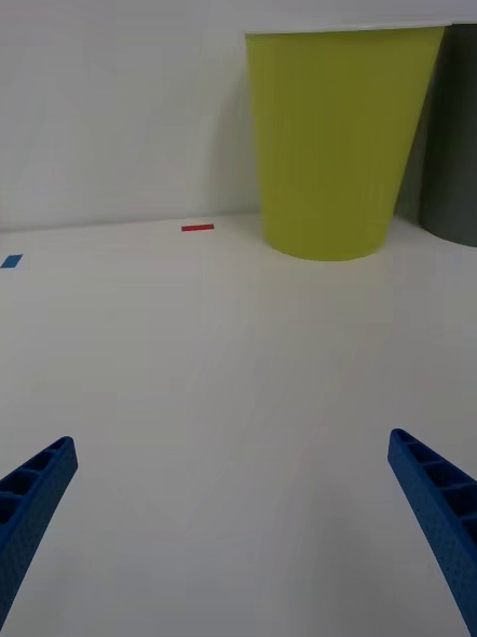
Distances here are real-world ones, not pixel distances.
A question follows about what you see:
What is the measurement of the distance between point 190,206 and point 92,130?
16.1 centimetres

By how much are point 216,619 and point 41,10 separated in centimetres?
59.8

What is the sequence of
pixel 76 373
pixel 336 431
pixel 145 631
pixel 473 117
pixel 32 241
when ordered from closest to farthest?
pixel 145 631, pixel 336 431, pixel 76 373, pixel 473 117, pixel 32 241

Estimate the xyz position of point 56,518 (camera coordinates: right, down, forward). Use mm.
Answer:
(-107, 118, 246)

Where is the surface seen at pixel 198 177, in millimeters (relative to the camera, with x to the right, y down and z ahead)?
(-57, -197, 596)

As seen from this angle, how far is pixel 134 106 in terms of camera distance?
53.7 cm

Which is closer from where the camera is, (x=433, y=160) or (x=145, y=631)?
(x=145, y=631)

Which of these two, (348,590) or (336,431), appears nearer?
(348,590)

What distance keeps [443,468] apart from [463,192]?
1.488 ft

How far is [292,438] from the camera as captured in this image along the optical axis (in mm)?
288

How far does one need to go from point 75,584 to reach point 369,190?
42.9cm

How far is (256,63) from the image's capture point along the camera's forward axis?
0.421 metres

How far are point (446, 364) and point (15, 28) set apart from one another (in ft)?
1.889

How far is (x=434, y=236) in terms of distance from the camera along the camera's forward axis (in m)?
0.551

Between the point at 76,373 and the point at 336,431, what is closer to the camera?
the point at 336,431

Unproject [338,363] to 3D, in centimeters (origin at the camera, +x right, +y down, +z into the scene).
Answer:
(8.2, 3.7, 35.0)

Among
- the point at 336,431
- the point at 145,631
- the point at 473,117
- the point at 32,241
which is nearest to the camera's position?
the point at 145,631

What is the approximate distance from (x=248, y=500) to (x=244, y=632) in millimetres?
68

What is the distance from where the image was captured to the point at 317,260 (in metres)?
0.507

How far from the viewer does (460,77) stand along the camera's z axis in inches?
17.72

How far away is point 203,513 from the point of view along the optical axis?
0.245 m

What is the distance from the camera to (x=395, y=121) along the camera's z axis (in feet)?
1.361

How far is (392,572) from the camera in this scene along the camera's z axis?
21.4 centimetres
